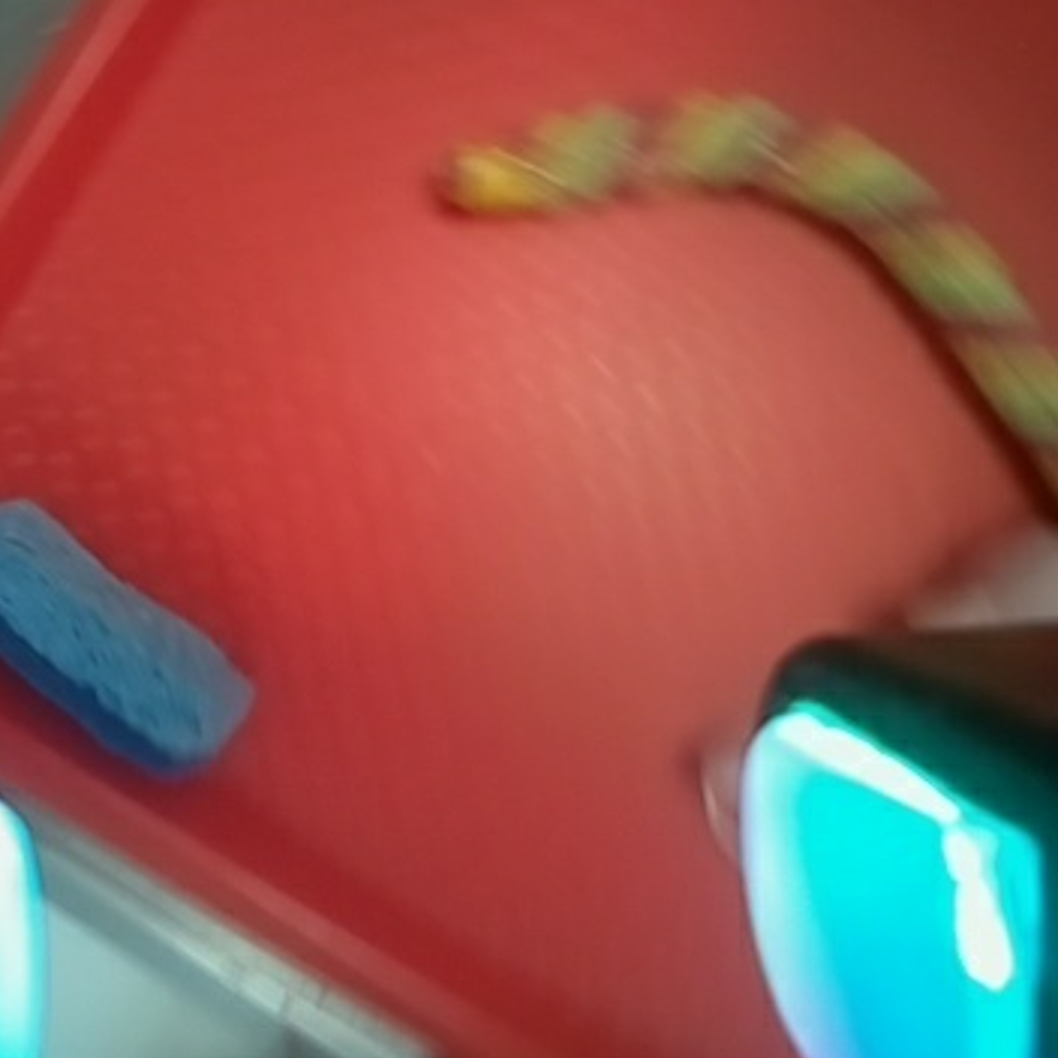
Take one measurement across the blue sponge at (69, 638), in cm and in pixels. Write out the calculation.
Real span: about 2.4 cm
Edge pixels: (33, 684), (116, 580)
Span in the image = sqrt((116 - 33)^2 + (684 - 580)^2) = 133 px
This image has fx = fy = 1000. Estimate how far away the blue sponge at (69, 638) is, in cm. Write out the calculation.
Depth = focal length * real span / span in the image = 1000 * 2.4 / 133 = 18.0 cm
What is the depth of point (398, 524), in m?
0.21
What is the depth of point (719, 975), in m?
0.20
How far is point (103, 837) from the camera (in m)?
0.19
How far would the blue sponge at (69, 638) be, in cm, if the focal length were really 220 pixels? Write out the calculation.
Depth = focal length * real span / span in the image = 220 * 2.4 / 133 = 4.0 cm
